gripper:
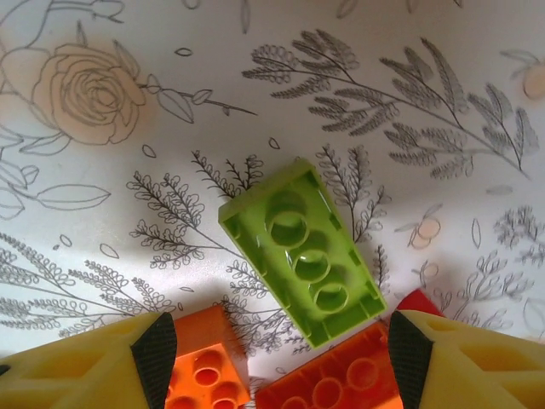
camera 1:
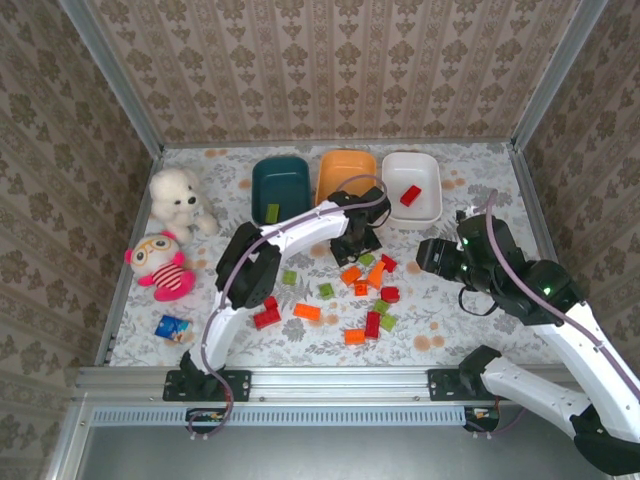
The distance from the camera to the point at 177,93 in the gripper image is 9 centimetres.
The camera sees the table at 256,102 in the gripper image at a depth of 10 centimetres.
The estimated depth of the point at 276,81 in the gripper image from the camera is 10 centimetres.
